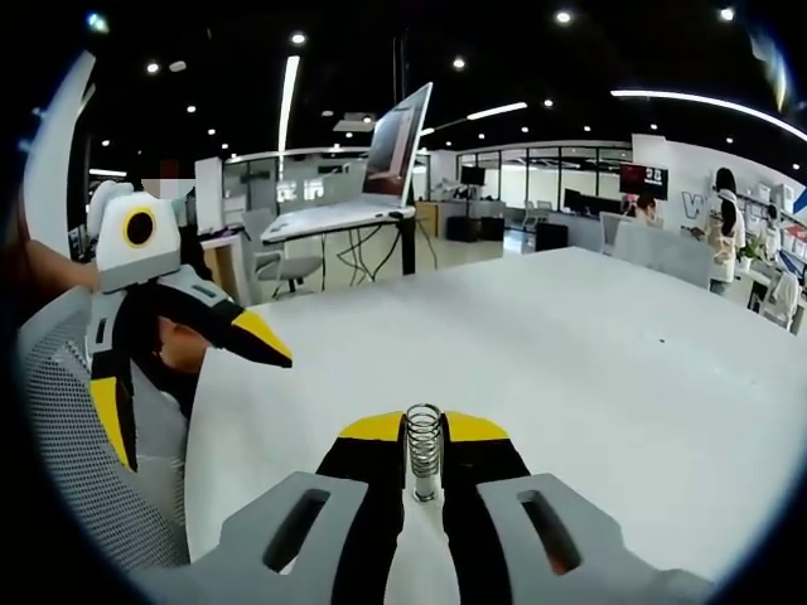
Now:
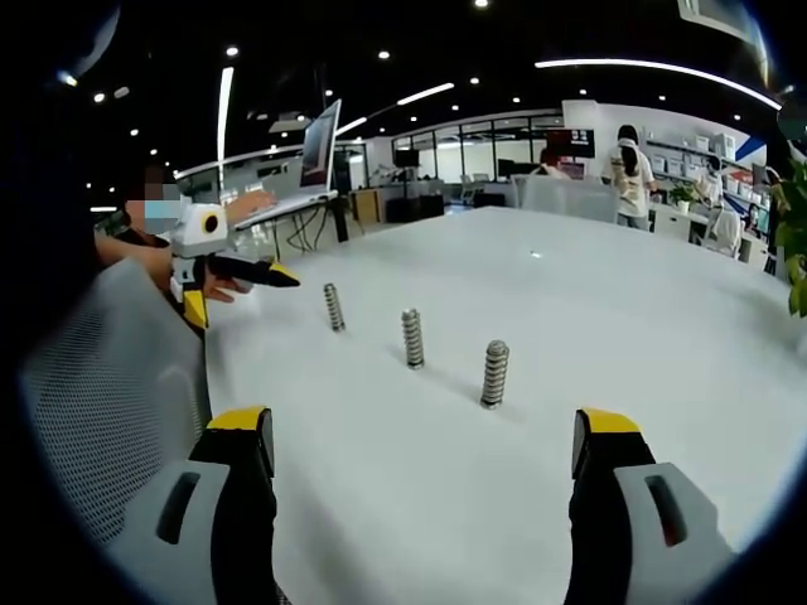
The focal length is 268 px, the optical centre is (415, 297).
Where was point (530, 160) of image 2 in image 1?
[595, 194]
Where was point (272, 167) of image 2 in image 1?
[334, 165]
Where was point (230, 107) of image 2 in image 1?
[294, 99]
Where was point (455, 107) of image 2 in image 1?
[525, 129]
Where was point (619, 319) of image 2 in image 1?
out of view
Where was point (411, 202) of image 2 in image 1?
[472, 221]
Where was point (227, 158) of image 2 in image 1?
[288, 149]
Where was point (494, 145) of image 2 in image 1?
[561, 173]
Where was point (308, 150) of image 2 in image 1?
[376, 149]
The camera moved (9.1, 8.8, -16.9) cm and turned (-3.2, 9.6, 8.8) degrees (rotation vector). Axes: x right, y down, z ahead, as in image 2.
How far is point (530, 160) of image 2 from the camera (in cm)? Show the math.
Same point in image 1: (595, 194)
Lens distortion: too large to triangulate
Depth ~ 448.9 cm
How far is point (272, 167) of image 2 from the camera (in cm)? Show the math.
Same point in image 1: (334, 165)
Lens distortion: too large to triangulate
Depth ~ 454.1 cm
